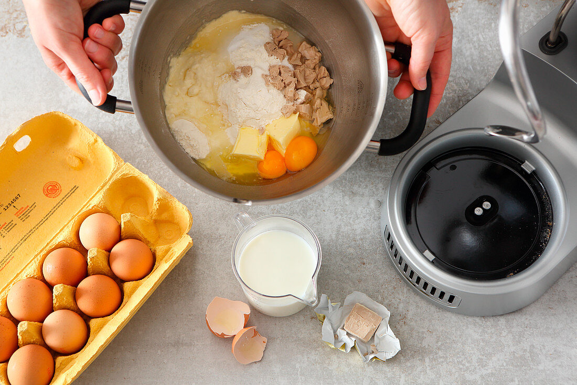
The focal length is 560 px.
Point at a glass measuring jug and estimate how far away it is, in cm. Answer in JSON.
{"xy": [255, 236], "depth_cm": 58.3}
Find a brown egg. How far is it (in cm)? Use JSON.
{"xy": [31, 366], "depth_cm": 51.0}
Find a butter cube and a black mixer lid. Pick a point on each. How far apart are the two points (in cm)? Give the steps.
Butter cube: at (283, 132), depth ~ 54.1 cm
Black mixer lid: at (479, 213), depth ~ 56.7 cm
Difference in the image plane ~ 21.5 cm
Depth difference = 56.7 - 54.1 = 2.6 cm
Total distance = sqrt(difference in the image plane**2 + depth difference**2) = sqrt(21.5**2 + 2.6**2) = 21.7 cm
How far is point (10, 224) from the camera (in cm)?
60.5
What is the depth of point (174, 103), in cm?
53.6
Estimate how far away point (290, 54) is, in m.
0.559
